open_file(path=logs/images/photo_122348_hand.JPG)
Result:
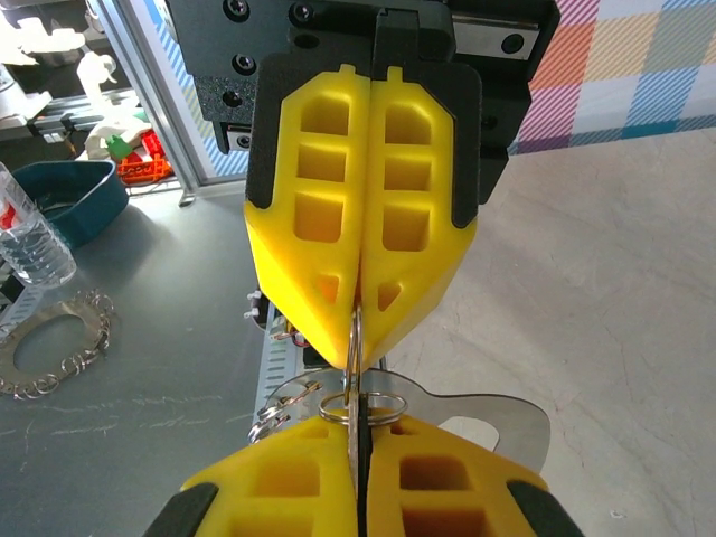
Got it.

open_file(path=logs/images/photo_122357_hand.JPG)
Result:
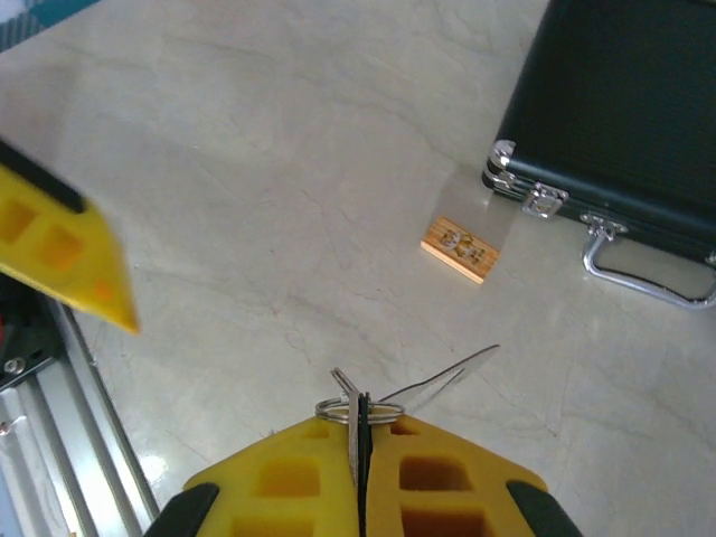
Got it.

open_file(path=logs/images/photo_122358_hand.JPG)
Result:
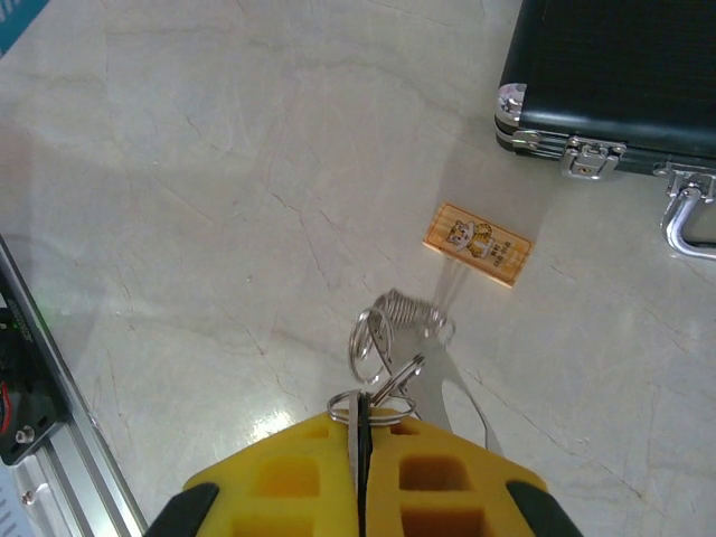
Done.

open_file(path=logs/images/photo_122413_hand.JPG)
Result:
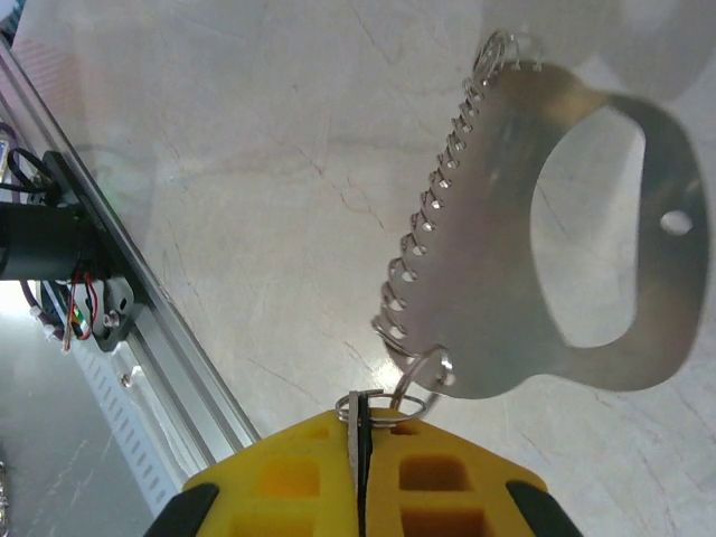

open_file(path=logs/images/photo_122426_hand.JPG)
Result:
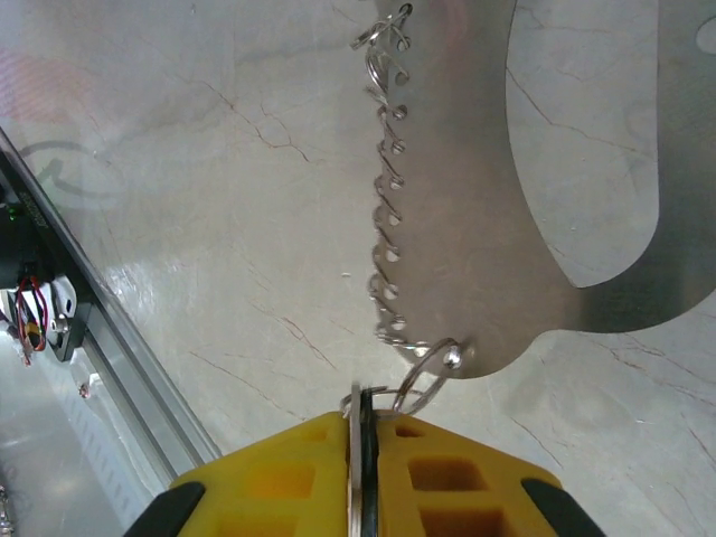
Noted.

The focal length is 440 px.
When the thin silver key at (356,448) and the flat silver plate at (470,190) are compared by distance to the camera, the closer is the thin silver key.
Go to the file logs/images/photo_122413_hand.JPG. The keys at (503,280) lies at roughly 193 mm from the camera.
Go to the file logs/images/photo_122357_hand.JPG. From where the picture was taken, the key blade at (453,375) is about 344 mm away.
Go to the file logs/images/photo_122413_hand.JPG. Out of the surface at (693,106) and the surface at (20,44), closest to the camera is the surface at (693,106).
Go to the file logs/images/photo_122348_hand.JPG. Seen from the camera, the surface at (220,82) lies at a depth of 126 mm.
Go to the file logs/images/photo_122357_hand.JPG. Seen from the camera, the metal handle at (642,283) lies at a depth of 345 mm.
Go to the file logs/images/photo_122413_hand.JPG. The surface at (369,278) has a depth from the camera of 231 mm.
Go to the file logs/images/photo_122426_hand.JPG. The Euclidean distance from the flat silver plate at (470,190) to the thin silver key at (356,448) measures 85 mm.
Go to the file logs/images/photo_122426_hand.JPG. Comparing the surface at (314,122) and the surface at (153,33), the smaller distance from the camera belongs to the surface at (314,122).
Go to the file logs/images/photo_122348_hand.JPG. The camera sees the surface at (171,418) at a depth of 446 mm.
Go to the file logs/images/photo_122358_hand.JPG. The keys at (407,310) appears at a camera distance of 281 mm.
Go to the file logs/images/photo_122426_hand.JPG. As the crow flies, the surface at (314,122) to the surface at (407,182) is 48 mm.
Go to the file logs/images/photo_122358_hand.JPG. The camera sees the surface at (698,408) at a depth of 227 mm.
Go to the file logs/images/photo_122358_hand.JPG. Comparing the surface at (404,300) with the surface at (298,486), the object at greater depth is the surface at (404,300).
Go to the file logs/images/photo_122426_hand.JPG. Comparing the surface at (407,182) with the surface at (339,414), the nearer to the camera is the surface at (339,414).
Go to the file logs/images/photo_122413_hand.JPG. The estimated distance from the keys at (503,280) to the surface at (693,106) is 92 mm.
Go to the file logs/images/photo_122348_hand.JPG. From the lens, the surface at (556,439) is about 379 mm away.
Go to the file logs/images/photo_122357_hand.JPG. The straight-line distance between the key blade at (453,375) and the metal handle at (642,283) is 167 mm.
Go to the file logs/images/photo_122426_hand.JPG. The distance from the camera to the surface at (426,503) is 58 mm.
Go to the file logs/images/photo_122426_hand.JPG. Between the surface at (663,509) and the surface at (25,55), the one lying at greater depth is the surface at (25,55).
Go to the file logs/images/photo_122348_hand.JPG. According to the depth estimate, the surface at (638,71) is 664 mm from the camera.
